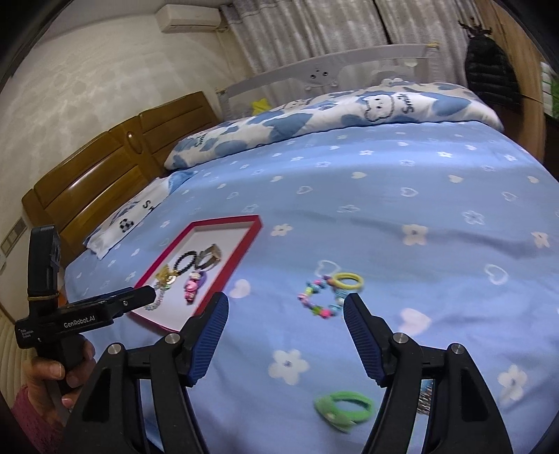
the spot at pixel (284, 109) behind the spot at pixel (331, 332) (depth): 95 cm
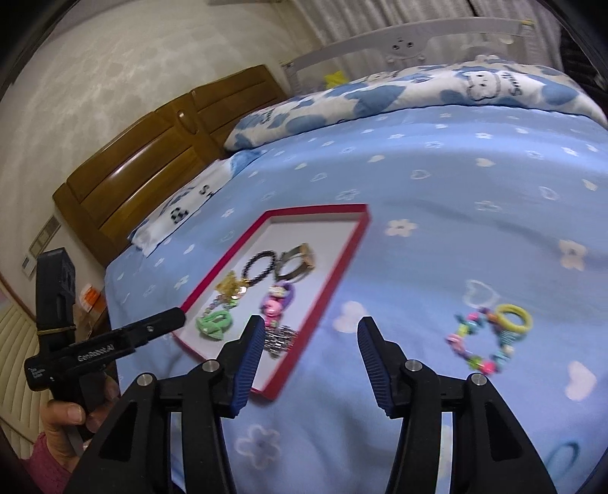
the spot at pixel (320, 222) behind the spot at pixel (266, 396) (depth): 21 cm
